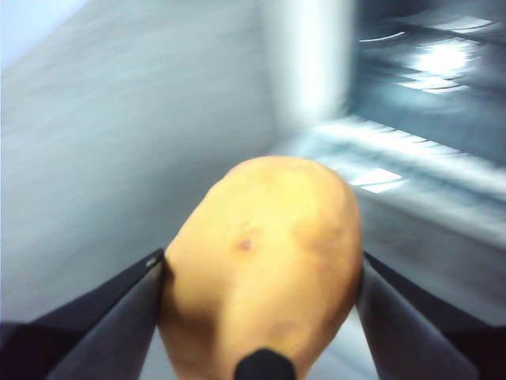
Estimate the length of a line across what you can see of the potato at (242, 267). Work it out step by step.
Physical size ≈ 6.0 cm
Opposite edges: (169, 266), (360, 270)
Size in the image = √((360 − 169)² + (270 − 266)²) = 191 px
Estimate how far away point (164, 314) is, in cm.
11.3
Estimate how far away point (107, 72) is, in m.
0.479
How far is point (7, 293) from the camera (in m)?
0.332
